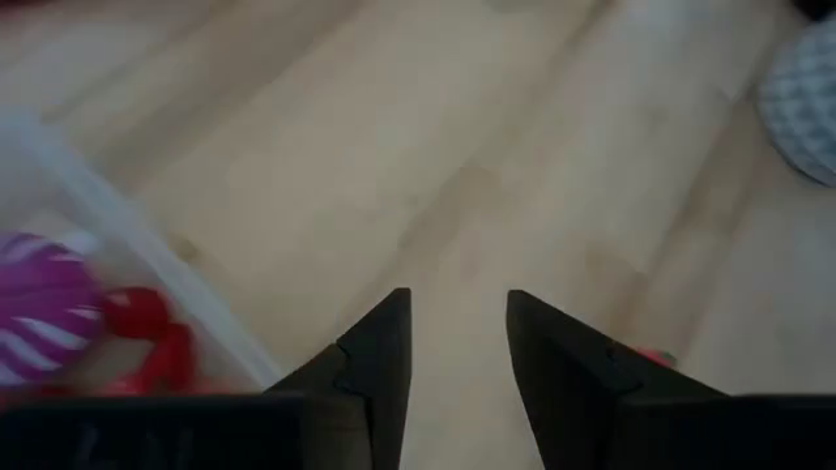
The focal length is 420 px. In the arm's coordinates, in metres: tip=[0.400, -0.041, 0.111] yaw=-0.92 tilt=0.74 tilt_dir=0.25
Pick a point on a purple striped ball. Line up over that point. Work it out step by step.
Purple striped ball: pixel (50, 317)
Where the gripper would land: (365, 346)
Error right in the picture ≈ -0.118 m
Error up in the picture ≈ 0.004 m
Picture right, in the arm's axes = (cos(yaw), sin(yaw)) = (cos(-0.92), sin(-0.92)) = (0.606, -0.796)
Picture up, in the arm's axes = (-sin(yaw), cos(yaw)) = (0.796, 0.606)
Move = error right × picture right + error up × picture up = -0.118 × (0.606, -0.796) + 0.004 × (0.796, 0.606) = (-0.068, 0.096) m
Goal = tip + move = (0.400, -0.041) + (-0.068, 0.096) = (0.332, 0.055) m
Length of the move = √((-0.068)² + 0.096²) = 0.118 m
Lined up already (within 0.02 m)? 0.118 ≥ 0.02, so no
